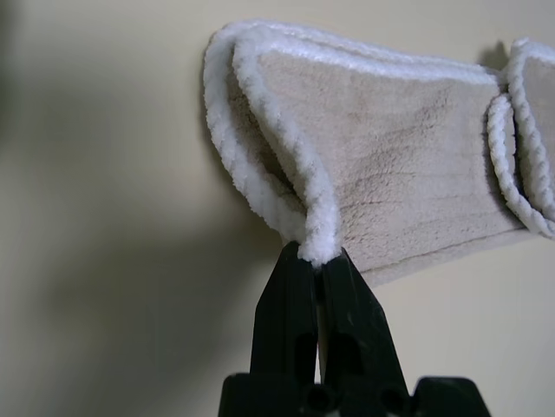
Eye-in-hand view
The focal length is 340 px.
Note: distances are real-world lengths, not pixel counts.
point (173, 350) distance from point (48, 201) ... 8.0 cm
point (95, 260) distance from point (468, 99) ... 22.4 cm
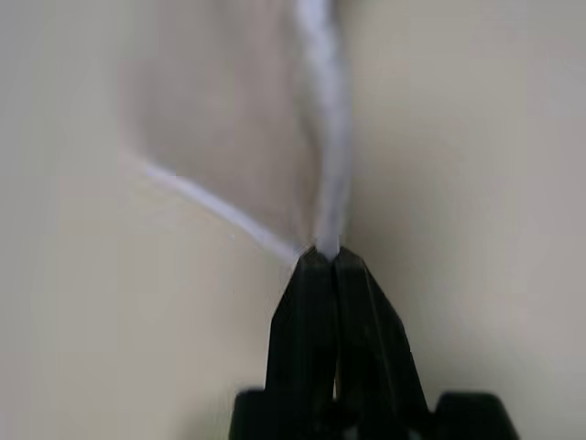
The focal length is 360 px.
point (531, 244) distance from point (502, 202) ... 2.5 cm
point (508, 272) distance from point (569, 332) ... 3.6 cm
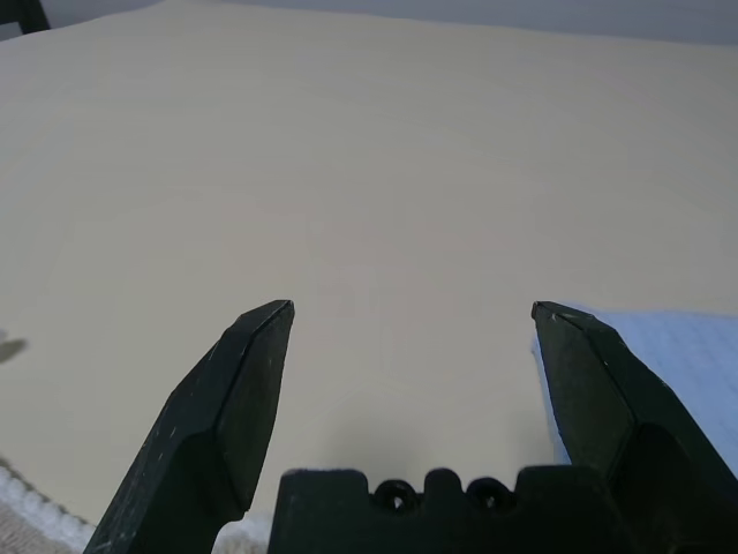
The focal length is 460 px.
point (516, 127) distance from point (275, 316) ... 49.3 cm
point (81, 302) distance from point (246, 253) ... 10.3 cm
